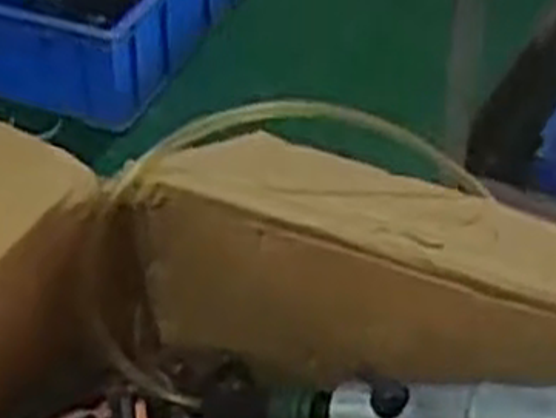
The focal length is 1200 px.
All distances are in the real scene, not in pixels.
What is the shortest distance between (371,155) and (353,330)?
14.6 cm

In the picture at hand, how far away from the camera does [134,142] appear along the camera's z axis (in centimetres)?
160.2

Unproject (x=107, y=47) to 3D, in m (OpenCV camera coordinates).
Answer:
(-0.212, -0.201, 1.510)

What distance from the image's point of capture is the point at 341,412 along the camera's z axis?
600 mm

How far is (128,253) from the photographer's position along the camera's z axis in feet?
2.234

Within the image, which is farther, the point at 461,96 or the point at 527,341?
the point at 461,96

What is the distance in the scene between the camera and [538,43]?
4.549ft

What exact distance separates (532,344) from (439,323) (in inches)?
1.90

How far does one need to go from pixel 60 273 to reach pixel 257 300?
0.108m

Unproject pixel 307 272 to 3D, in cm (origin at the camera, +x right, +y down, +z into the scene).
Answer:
(1.5, 3.3, 63.2)

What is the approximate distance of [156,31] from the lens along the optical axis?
154.7 centimetres

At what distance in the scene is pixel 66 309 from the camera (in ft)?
2.277

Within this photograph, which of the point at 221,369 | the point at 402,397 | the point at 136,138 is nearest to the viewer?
the point at 402,397

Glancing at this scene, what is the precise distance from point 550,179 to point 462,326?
0.634 metres

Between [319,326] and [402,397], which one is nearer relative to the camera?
[402,397]

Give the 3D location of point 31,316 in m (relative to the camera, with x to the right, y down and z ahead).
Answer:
(-0.135, 0.059, 0.660)

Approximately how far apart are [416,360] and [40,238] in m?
0.208

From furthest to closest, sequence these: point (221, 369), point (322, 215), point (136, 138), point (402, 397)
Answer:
point (136, 138), point (221, 369), point (322, 215), point (402, 397)

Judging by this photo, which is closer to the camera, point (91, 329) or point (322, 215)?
point (322, 215)

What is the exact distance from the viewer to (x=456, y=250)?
60.9 centimetres

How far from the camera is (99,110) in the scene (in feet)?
5.295

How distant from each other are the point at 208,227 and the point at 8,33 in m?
0.943

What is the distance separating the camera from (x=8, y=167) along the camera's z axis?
2.108 ft
